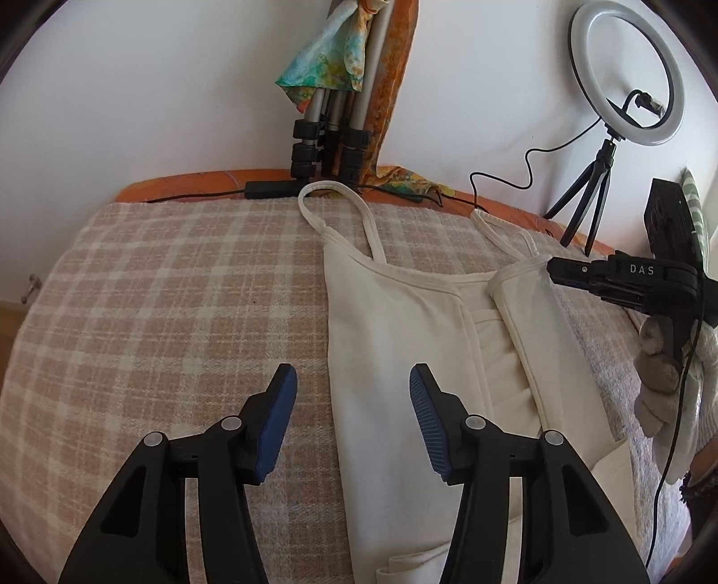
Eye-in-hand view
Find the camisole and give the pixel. (395, 342)
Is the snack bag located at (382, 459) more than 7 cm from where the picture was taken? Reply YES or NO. no snack bag visible
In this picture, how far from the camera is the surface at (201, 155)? roughly 27.4 cm
